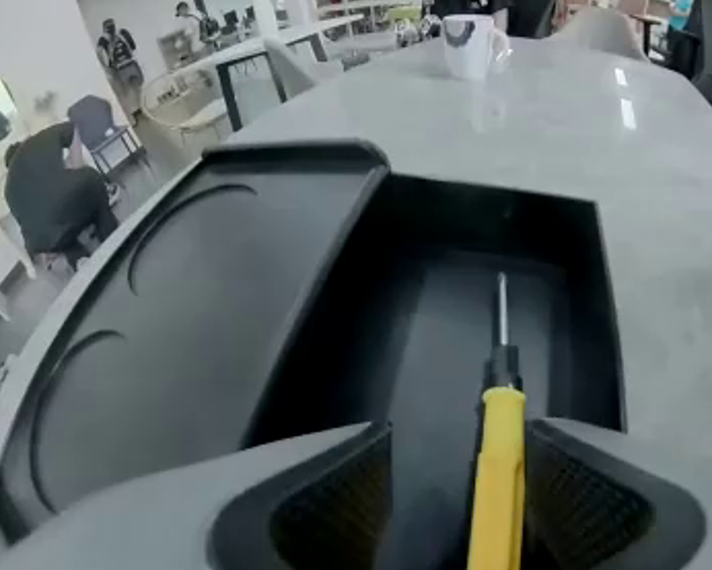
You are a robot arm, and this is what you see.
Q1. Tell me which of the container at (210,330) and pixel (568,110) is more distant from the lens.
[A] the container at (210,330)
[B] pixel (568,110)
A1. B

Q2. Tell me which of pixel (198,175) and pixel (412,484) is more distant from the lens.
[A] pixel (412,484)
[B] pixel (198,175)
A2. B

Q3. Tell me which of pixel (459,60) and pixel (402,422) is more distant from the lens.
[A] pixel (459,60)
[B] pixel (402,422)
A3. A

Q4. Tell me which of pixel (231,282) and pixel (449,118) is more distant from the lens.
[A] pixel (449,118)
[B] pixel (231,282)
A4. A

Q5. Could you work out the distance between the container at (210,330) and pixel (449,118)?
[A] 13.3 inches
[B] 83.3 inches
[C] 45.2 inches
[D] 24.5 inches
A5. A

